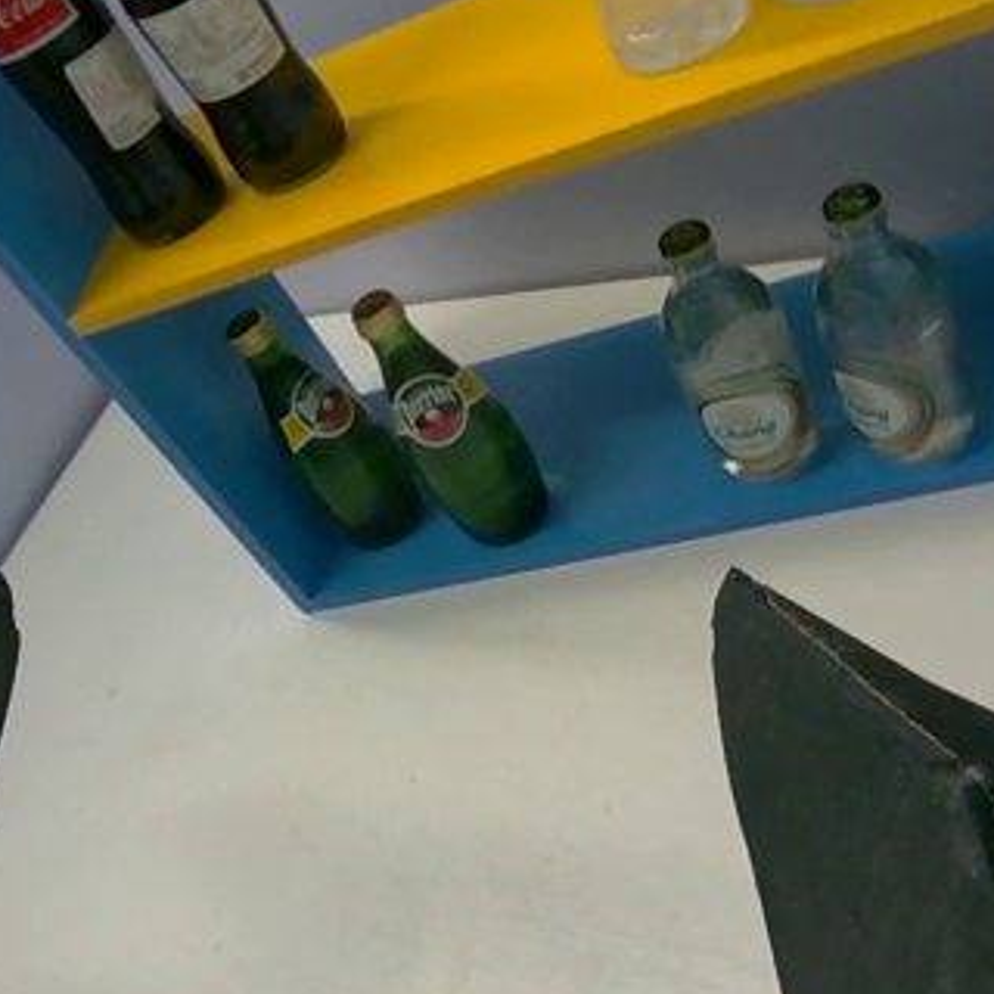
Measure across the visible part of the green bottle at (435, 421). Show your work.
Physical size ~ 5.6 cm
Edges: (404, 440), (487, 392)
Apparent size = sqrt((487 - 404)**2 + (440 - 392)**2) = 96 px
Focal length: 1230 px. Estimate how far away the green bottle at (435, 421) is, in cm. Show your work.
Distance = focal length * physical size / apparent size = 1230 * 5.6 / 96 = 71.8 cm
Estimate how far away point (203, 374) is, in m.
0.75
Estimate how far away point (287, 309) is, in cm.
84.8
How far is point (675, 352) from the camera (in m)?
0.66
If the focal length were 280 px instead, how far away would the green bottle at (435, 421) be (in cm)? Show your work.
Distance = focal length * physical size / apparent size = 280 * 5.6 / 96 = 16.3 cm
